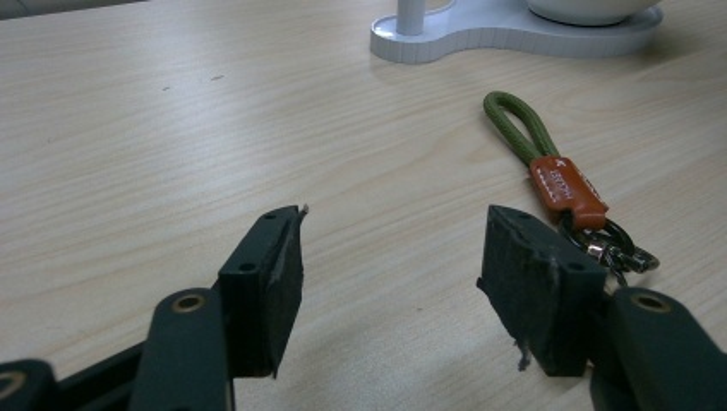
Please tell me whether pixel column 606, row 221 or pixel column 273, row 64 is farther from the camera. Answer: pixel column 273, row 64
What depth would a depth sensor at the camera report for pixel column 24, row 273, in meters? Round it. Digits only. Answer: 0.14
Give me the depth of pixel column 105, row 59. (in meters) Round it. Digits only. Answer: 0.27
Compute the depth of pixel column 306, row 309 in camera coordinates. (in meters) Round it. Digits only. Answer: 0.13
